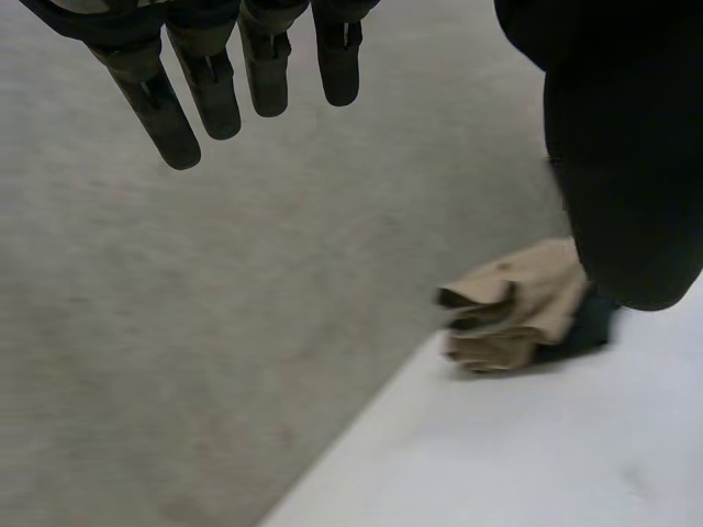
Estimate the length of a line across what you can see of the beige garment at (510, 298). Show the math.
Real size ≈ 14.6 cm
Endpoints: (495, 262), (532, 352)
Size in the image = √((532 - 495)² + (352 - 262)²) = 97 px
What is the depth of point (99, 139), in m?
0.680
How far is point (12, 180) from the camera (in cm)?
59.4
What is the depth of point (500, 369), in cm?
62.2
